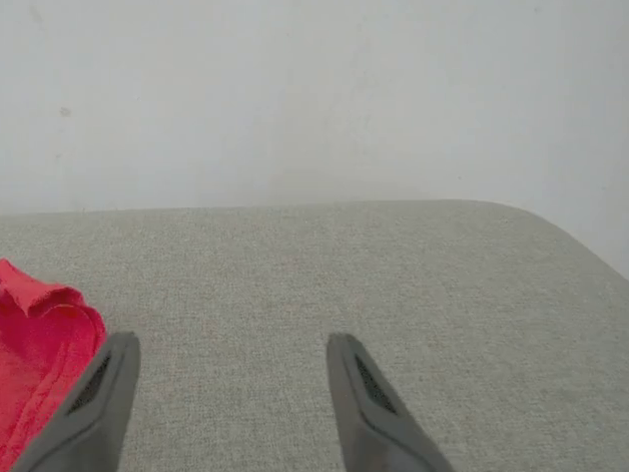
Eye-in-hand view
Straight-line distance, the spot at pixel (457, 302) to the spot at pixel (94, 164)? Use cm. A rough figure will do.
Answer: 39 centimeters
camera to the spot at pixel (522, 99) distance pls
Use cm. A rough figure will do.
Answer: 57 centimeters
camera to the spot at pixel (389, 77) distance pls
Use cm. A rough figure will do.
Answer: 53 centimeters
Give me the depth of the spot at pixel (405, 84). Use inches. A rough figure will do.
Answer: 21 inches
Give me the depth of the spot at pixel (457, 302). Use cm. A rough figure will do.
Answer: 33 centimeters
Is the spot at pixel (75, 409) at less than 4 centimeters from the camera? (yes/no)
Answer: no
